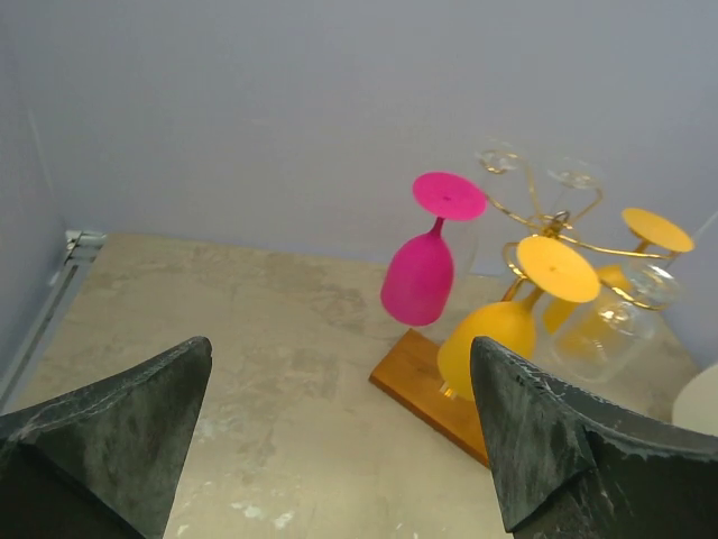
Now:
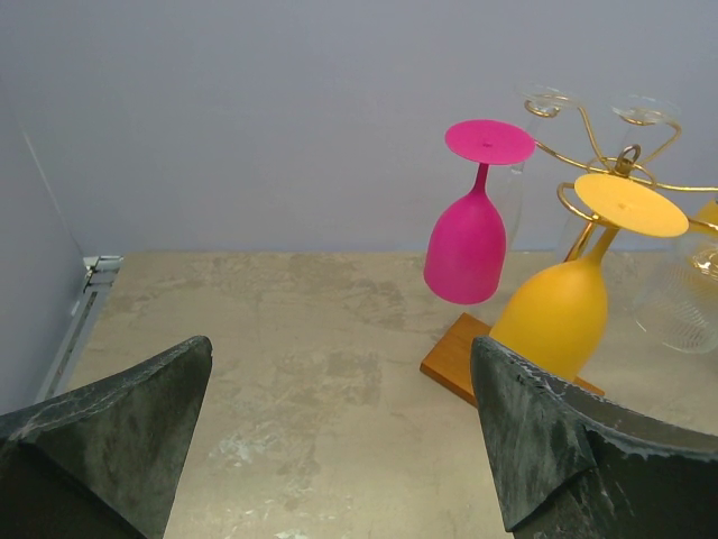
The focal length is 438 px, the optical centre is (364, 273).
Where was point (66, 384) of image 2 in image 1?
[43, 353]
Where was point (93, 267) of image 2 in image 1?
[75, 241]
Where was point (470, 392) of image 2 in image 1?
[415, 397]
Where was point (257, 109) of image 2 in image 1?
[255, 119]
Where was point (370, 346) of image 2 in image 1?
[332, 346]
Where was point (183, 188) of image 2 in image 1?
[175, 179]
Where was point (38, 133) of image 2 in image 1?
[42, 110]
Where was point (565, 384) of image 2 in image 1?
on the gripper
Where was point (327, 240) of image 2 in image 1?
[302, 243]
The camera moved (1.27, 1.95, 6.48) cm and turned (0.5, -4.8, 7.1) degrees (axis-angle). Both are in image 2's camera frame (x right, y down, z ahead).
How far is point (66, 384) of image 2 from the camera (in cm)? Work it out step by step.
In image 1: (43, 353)
Lens distortion: small
Corrected for the turn = (43, 353) rotated by (-0.5, 4.8, -7.1) degrees = (107, 387)
Disparity in x = 107 - 66 = 41 px
Pixels from centre = 107 - 364 = -257 px
Depth = (focal length * move right - pixels from centre * move ahead) / disparity = (438 * 1.27 - (-257) * 6.48) / 41 = (556.26 - (-1665.36)) / 41 = 2221.62 / 41 = 54.2 cm
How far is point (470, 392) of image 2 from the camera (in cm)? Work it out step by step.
In image 1: (415, 397)
Lens distortion: small
Corrected for the turn = (415, 397) rotated by (-0.5, 4.8, -7.1) degrees = (468, 393)
Disparity in x = 468 - 470 = -2 px, too small to triangulate
Depth ~ 54.9 cm
